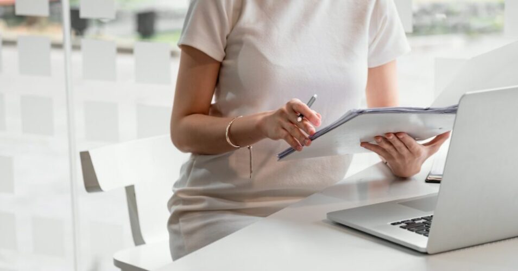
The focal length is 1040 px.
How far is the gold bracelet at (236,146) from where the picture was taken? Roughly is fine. About 200 centimetres.
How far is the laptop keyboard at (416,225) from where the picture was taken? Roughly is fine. About 166 centimetres.
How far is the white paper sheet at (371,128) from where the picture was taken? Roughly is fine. About 176 centimetres.
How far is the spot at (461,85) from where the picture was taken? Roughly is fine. About 194 centimetres.
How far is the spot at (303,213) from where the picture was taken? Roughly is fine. About 176 centimetres.
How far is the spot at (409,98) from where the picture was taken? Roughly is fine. About 280 centimetres.
